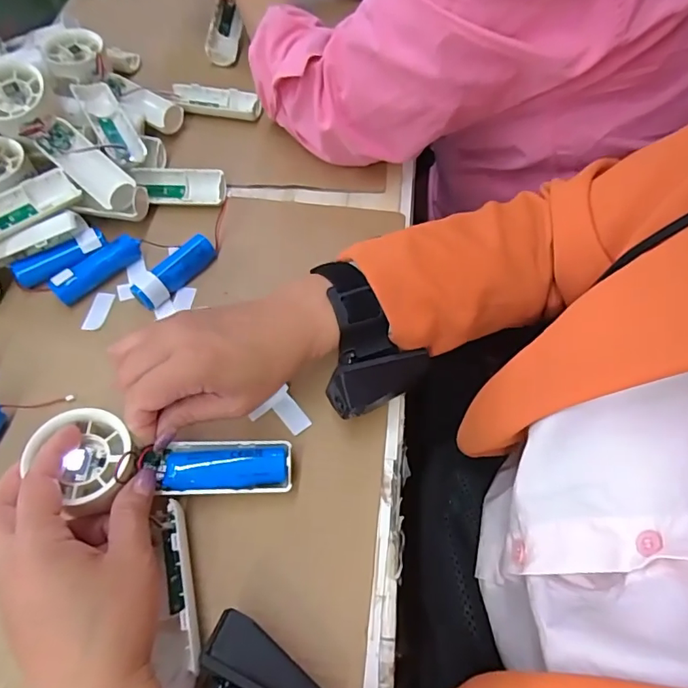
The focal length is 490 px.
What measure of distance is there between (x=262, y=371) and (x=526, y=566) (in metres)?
0.18

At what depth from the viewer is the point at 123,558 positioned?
0.24 meters

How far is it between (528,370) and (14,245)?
379mm

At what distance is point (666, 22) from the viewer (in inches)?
11.72

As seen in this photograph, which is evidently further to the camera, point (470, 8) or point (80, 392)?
point (80, 392)

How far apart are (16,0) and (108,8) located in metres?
0.25

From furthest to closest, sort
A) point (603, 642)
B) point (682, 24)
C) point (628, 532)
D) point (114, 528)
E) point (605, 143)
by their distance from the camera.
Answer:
point (605, 143), point (682, 24), point (114, 528), point (628, 532), point (603, 642)

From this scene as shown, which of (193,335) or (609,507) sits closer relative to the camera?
(609,507)

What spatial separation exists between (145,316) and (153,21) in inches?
18.41

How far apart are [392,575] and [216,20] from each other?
58.7 centimetres

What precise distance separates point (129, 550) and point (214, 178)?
12.57 inches

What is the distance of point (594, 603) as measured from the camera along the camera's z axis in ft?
0.75

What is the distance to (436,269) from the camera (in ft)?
1.08

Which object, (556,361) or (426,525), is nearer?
(556,361)

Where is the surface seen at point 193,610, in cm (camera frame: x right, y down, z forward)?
(-8.2, 14.5, 26.8)

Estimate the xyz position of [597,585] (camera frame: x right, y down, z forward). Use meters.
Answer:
(0.123, 0.117, 0.239)

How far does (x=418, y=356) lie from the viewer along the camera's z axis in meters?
0.34

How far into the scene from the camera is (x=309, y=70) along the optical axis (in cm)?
39.4

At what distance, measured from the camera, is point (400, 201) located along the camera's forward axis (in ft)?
1.48

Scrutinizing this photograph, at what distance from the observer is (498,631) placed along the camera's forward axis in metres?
0.31

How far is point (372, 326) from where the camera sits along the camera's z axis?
31.8 centimetres

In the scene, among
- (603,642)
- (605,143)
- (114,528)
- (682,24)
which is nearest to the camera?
(603,642)

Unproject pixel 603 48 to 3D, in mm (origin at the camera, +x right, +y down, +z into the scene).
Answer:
(161, -184, 306)
